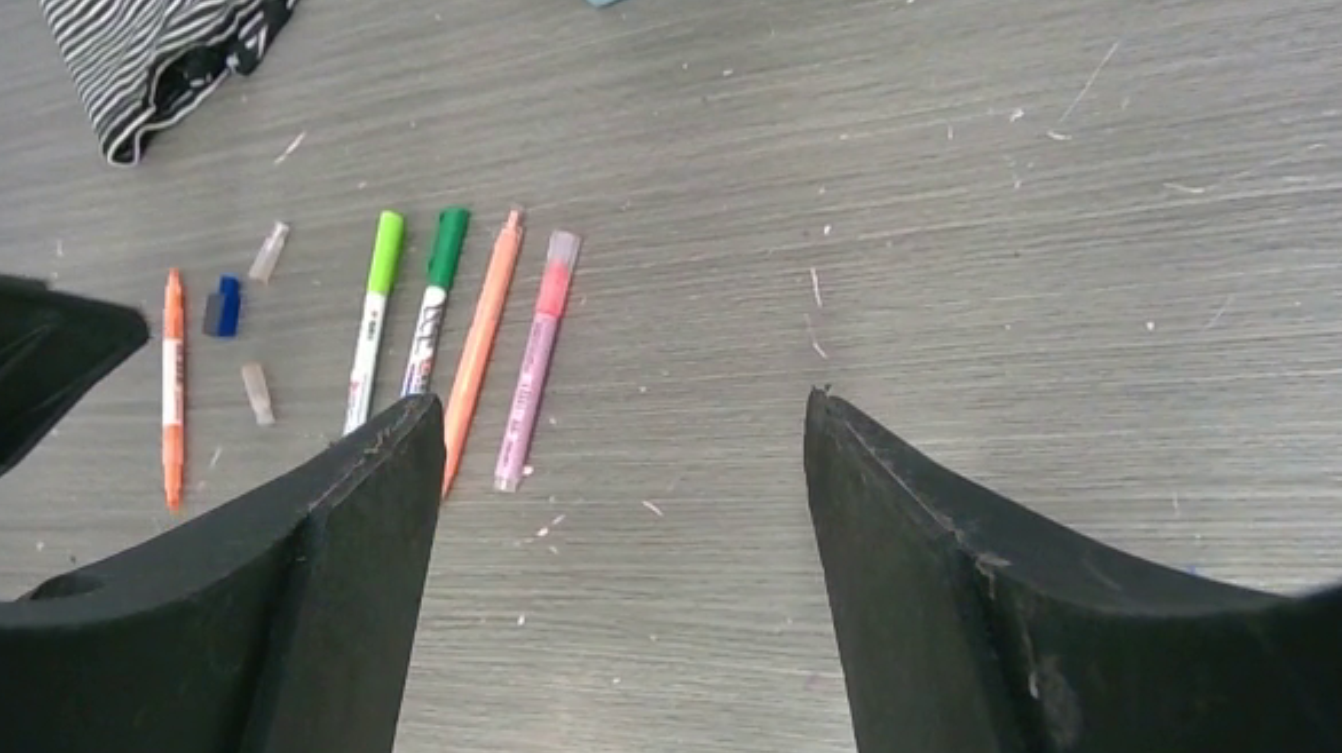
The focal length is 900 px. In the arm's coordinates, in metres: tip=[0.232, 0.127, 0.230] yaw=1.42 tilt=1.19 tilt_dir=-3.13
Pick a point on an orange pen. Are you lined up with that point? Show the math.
Orange pen: at (507, 250)
Going straight down, the gripper lands at: (840, 498)
Error right in the image ≈ -0.146 m
Error up in the image ≈ 0.117 m
Image right, in the arm's axes = (cos(yaw), sin(yaw)) = (cos(1.42), sin(1.42)) = (0.150, 0.989)
Image up, in the arm's axes = (-sin(yaw), cos(yaw)) = (-0.989, 0.150)
Move = error right × image right + error up × image up = -0.146 × (0.150, 0.989) + 0.117 × (-0.989, 0.150) = (-0.138, -0.127) m
Target = tip + move = (0.232, 0.127) + (-0.138, -0.127) = (0.094, 0.000) m
Length of the move = √((-0.138)² + (-0.127)²) = 0.188 m
Lined up (within 0.02 m)? 0.188 ≥ 0.02, so no
